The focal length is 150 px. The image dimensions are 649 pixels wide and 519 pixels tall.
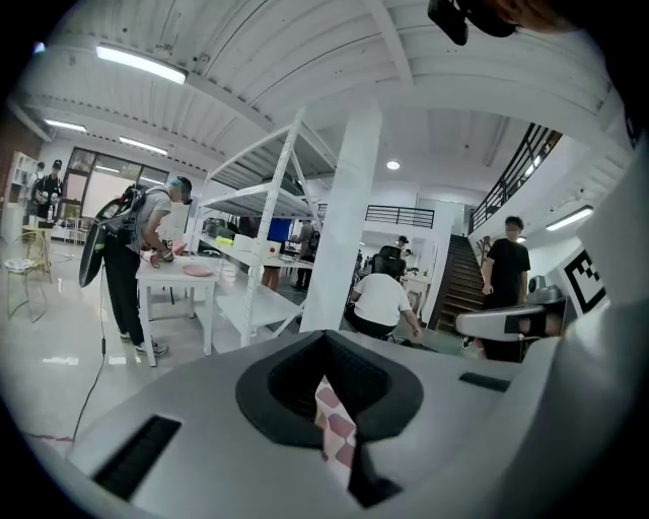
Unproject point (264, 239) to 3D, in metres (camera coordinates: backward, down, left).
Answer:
(-0.759, -0.089, 0.295)

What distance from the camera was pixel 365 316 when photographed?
131.4cm

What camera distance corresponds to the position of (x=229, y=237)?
5.264ft

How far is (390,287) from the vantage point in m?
1.330

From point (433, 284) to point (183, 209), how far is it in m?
6.227

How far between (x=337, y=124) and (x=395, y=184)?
18.759 feet

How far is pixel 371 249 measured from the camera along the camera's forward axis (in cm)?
654.6

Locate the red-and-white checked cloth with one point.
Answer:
[336,431]

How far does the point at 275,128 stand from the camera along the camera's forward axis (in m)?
1.806

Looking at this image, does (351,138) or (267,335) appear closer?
(351,138)

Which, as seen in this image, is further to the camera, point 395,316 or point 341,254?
point 395,316

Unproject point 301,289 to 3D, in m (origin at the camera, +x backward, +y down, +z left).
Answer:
(-3.272, 0.710, 0.429)

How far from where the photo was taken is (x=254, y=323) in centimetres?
86.7

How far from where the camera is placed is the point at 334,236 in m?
1.018

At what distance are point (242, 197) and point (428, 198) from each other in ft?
22.524

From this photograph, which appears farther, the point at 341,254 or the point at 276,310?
the point at 276,310

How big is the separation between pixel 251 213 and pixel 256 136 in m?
1.690

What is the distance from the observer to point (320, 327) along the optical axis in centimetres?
100.0
